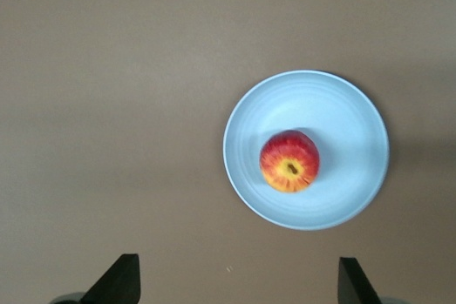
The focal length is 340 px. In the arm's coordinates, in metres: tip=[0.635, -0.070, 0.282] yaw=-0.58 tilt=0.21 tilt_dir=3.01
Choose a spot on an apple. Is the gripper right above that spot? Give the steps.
Apple: at (289, 161)
Spot straight below the gripper: (288, 169)
Error right in the picture ≈ 0.001 m
Error up in the picture ≈ 0.009 m
Picture right, in the arm's axes = (cos(yaw), sin(yaw)) = (cos(-0.58), sin(-0.58)) = (0.836, -0.548)
Picture up, in the arm's axes = (-sin(yaw), cos(yaw)) = (0.548, 0.836)
Move = error right * picture right + error up * picture up = 0.001 * (0.836, -0.548) + 0.009 * (0.548, 0.836) = (0.006, 0.007) m
New position = tip + move = (0.635, -0.070) + (0.006, 0.007) = (0.641, -0.063) m
Length of the move = sqrt(0.006^2 + 0.007^2) = 0.009 m
Lined up (within 0.02 m)? 0.009 < 0.02, so yes
